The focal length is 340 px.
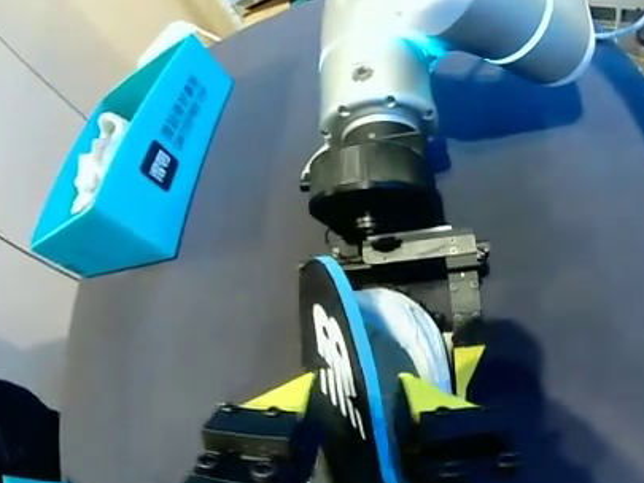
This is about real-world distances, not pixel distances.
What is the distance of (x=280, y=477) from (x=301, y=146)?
15.02 inches

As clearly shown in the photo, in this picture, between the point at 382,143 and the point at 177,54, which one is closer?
the point at 382,143

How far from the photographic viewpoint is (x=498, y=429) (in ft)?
0.221

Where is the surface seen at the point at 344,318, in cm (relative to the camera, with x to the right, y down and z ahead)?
(0.8, 2.8, 11.9)

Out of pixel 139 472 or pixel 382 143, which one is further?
pixel 139 472

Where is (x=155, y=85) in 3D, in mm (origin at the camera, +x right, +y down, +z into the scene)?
(-245, -222, 403)

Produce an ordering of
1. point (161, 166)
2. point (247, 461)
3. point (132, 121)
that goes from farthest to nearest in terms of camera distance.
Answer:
1. point (161, 166)
2. point (132, 121)
3. point (247, 461)

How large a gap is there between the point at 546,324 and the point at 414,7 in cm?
25.2

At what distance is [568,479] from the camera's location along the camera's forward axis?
0.471 feet

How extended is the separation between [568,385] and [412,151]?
19.9cm

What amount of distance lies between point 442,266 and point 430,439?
15.1cm

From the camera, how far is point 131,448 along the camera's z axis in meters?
0.322

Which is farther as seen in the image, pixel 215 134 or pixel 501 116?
pixel 215 134

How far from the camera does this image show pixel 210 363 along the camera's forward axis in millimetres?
323

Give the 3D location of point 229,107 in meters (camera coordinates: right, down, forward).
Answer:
(-0.166, -0.234, 0.542)

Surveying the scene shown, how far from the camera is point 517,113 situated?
0.963ft

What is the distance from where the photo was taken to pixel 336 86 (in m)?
0.237

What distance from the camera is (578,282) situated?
205mm

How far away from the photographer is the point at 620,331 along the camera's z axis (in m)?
0.171

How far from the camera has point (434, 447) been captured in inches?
2.73

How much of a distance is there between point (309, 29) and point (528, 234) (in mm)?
573

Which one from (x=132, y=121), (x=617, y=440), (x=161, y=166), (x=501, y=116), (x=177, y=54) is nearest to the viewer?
(x=617, y=440)

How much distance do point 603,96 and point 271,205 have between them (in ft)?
1.353
